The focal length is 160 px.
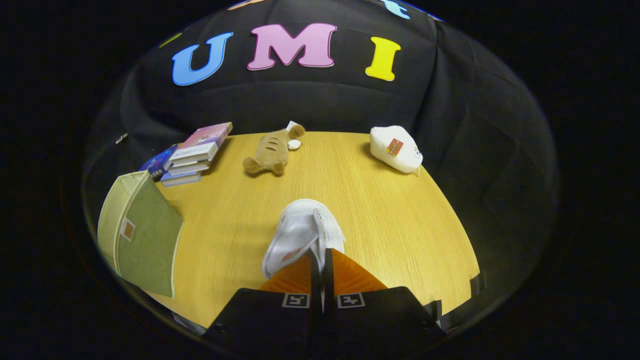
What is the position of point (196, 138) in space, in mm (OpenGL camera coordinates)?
(-451, 192, -420)

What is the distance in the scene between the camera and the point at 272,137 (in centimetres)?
48.3

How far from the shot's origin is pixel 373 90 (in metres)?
0.599

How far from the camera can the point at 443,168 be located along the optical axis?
69.0 cm

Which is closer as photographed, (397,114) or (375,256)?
(375,256)

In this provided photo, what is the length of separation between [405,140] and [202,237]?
22.99 inches

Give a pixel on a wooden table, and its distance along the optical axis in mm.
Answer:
(380, 210), 359 mm

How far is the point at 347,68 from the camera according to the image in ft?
1.669

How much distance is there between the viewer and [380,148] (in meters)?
0.453

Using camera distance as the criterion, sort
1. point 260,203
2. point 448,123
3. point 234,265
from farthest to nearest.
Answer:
point 448,123 > point 260,203 > point 234,265

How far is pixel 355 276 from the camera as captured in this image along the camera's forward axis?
9.2 cm

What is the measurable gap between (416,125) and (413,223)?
2.443 feet

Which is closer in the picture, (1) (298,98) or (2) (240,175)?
(2) (240,175)

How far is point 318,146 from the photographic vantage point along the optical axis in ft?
1.860

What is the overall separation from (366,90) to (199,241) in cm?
84.9

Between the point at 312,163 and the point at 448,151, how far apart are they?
0.680 metres

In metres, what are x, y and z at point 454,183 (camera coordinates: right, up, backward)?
(0.645, 0.019, -0.631)

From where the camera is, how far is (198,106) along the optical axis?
0.495m
